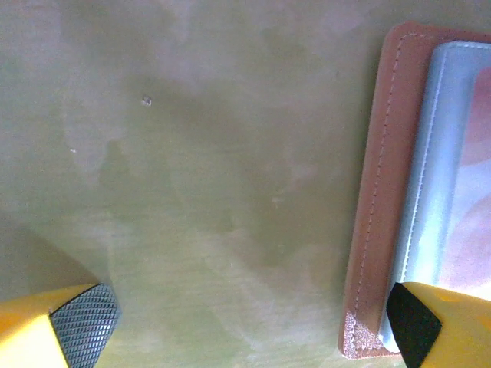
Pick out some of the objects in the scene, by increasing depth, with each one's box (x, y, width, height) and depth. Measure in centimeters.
- brown leather wallet: [338, 22, 153, 337]; 8.3 cm
- light blue wallet: [379, 41, 112, 311]; 8.7 cm

